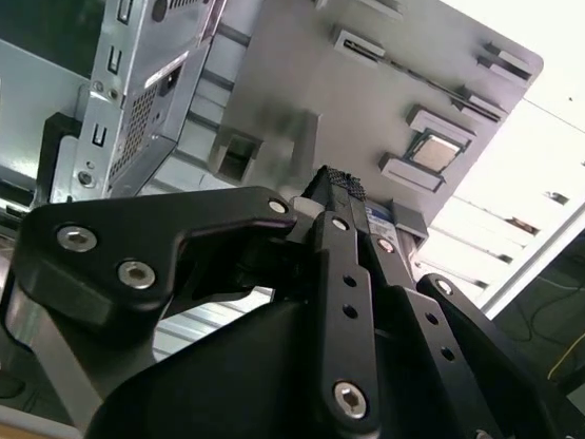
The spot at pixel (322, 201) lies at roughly 15 centimetres from the camera.
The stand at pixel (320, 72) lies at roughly 33 centimetres from the camera.
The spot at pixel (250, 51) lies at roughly 33 centimetres from the camera.
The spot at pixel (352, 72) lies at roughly 33 centimetres from the camera.
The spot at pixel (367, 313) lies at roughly 9 centimetres from the camera.
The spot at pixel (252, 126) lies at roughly 36 centimetres from the camera.
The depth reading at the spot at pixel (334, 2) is 31 centimetres.
